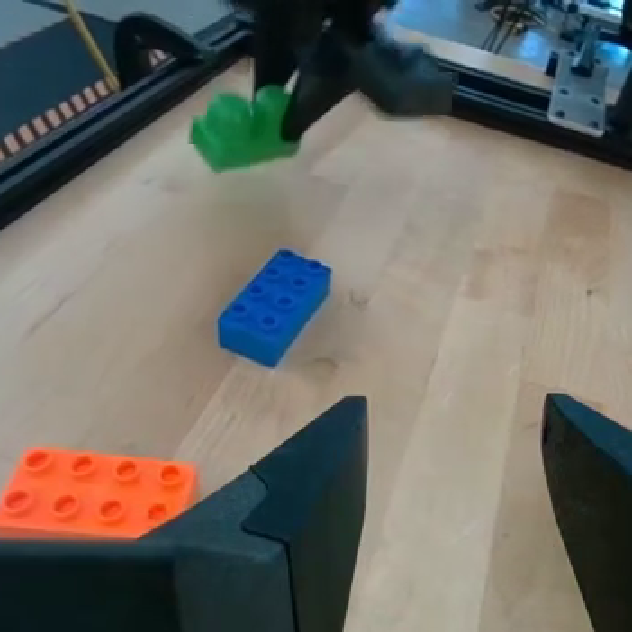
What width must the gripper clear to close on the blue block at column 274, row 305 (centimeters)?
Around 3.6cm across.
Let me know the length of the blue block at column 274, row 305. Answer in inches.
My estimate is 2.5in.
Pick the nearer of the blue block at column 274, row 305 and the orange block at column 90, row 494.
The nearer one is the orange block.
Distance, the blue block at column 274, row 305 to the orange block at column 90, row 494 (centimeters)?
Roughly 11.9cm.
